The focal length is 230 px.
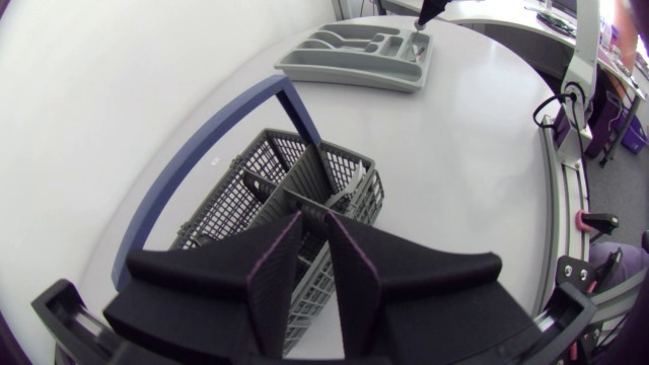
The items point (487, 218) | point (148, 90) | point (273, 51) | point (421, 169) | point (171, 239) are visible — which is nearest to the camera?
point (487, 218)

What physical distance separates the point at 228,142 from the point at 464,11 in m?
1.099

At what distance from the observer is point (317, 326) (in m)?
0.228

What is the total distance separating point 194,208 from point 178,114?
0.374 metres

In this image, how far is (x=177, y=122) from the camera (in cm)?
61.3

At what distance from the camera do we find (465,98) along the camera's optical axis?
0.381 meters

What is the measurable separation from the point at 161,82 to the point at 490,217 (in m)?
0.806

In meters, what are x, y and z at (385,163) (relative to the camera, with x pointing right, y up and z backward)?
(0.110, 0.003, -0.345)

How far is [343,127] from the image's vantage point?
41.7 cm

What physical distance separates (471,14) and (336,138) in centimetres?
92.6

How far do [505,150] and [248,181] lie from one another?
16.05 inches

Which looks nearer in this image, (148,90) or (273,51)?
(148,90)

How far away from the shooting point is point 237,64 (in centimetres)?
74.3

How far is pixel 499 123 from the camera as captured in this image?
12.80 inches

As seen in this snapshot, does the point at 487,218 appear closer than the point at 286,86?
No

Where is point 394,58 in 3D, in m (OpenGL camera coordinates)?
(0.178, 0.239, -0.451)

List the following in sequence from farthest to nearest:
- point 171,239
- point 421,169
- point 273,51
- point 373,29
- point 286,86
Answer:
point 273,51 > point 373,29 > point 171,239 > point 421,169 > point 286,86

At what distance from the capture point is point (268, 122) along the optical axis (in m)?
0.487

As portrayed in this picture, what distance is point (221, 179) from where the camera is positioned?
10.10 inches

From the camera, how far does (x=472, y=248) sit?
23.1cm

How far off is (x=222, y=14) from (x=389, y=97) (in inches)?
24.56

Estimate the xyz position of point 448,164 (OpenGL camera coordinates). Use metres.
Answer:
(0.206, 0.001, -0.312)

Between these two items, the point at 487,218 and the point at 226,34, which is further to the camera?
the point at 226,34
